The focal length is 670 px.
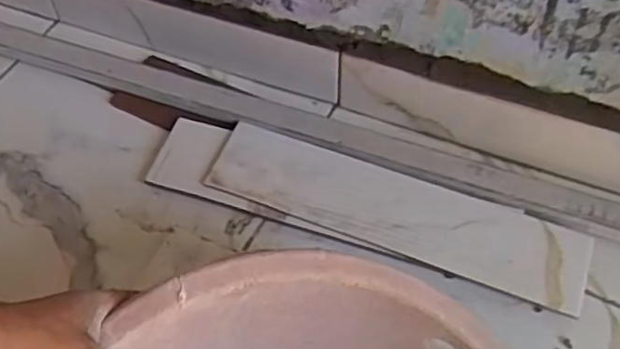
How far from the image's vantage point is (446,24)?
642mm

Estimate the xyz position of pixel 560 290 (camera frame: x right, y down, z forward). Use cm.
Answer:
(24.4, 11.2, 65.9)

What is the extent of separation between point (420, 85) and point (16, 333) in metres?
0.501

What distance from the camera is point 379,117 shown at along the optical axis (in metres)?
0.797

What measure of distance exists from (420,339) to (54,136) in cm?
50.5

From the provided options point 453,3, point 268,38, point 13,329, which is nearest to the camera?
point 13,329

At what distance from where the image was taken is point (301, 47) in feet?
2.494

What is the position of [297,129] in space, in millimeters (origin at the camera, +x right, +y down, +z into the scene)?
(-15, -52, 765)

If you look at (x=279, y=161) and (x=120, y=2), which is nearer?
(x=279, y=161)

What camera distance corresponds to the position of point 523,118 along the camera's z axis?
2.291 ft

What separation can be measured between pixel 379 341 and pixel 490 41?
299 mm

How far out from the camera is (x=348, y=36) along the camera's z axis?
28.54 inches

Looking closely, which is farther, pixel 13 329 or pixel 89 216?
pixel 89 216

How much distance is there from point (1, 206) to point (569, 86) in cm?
61.9

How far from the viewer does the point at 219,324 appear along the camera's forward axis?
518 millimetres

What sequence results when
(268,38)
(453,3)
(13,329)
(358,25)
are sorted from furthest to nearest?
(268,38), (358,25), (453,3), (13,329)

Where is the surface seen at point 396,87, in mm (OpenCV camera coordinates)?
(98, -98, 749)

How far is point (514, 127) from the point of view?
713 mm

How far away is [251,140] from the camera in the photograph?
0.761 meters

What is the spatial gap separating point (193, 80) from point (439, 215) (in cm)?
34.3

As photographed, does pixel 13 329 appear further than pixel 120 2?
No

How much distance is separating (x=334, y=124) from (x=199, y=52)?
0.703 feet

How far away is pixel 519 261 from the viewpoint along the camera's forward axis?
66.7 cm
